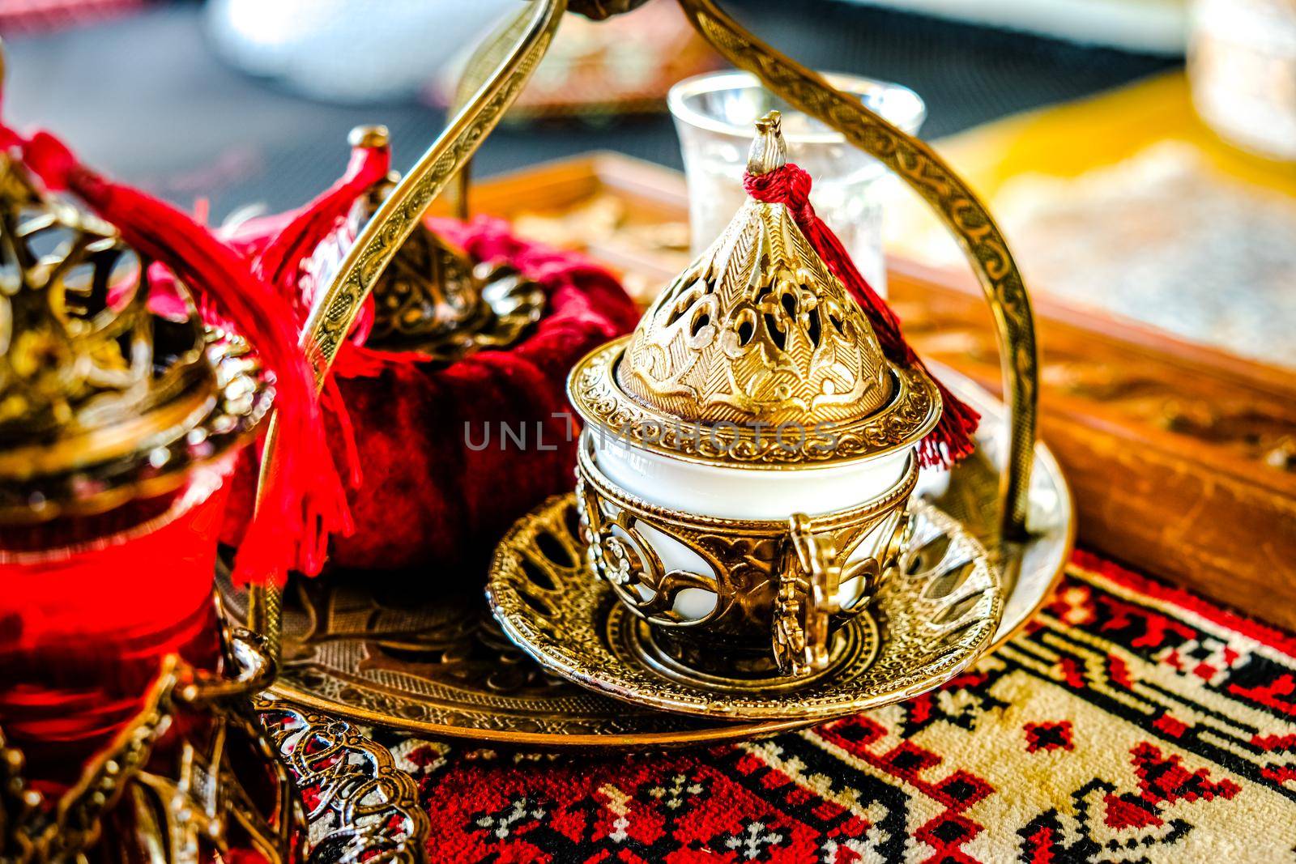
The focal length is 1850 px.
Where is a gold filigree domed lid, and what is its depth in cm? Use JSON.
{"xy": [757, 355], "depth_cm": 38.4}
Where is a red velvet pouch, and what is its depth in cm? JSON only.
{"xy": [464, 421], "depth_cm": 46.3}
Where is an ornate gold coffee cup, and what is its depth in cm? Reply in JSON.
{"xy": [747, 453], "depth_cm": 37.7}
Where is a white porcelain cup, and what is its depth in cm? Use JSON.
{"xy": [745, 504], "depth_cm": 38.5}
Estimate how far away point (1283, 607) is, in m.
0.471
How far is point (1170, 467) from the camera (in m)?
0.498
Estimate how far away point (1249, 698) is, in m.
0.443
